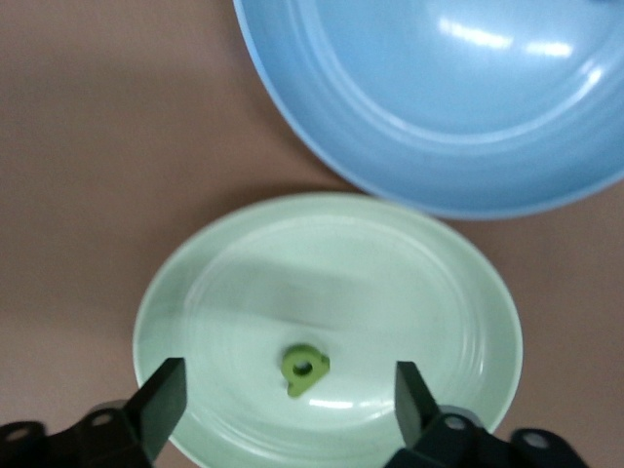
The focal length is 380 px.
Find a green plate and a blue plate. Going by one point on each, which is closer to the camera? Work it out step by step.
Green plate: at (358, 280), depth ~ 19.4 cm
Blue plate: at (460, 109), depth ~ 16.2 cm
Depths: 16.2 < 19.4
Closer to the camera: blue plate
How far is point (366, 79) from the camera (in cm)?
15.6
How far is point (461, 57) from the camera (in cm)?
15.4
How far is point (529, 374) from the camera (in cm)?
22.2
